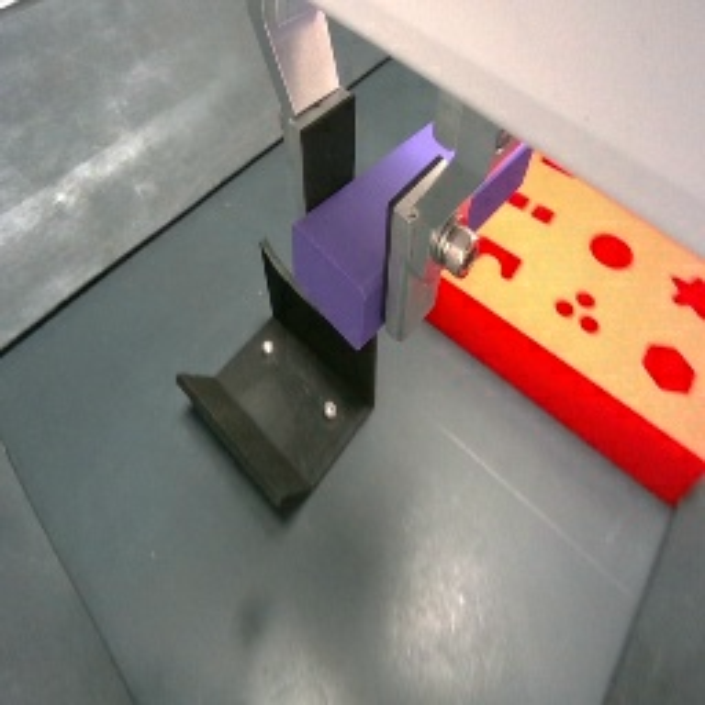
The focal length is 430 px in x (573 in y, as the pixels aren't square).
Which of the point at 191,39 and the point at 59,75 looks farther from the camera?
the point at 191,39

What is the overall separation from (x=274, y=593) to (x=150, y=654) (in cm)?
8.4

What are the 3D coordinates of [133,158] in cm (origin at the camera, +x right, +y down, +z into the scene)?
(-22.9, -15.8, 46.2)

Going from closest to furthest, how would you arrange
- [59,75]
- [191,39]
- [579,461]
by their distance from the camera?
[579,461] → [59,75] → [191,39]

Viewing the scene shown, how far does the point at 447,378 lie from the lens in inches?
14.73

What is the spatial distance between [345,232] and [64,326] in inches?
15.34

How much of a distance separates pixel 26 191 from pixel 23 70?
9.1cm

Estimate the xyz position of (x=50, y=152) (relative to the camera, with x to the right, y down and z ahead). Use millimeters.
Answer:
(-294, -150, 426)

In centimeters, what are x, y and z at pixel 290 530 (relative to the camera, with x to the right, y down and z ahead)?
(-4.0, 9.8, 31.5)

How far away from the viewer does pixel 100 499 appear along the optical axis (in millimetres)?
331

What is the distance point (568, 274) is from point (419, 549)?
21.2 centimetres

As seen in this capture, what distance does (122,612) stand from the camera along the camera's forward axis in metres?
0.292

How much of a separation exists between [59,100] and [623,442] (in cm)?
56.5

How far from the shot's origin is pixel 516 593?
0.951 feet

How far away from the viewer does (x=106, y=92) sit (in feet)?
1.488

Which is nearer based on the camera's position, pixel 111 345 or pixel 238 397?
pixel 238 397

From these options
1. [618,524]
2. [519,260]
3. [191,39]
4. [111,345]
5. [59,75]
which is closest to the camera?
[618,524]

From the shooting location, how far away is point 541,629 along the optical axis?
0.914ft

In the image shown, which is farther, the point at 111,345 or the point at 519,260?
the point at 111,345

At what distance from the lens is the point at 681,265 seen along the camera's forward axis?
360mm

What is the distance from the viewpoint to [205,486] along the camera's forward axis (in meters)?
0.334

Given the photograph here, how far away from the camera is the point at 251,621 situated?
287mm

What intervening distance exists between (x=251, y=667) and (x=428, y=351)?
0.768 feet
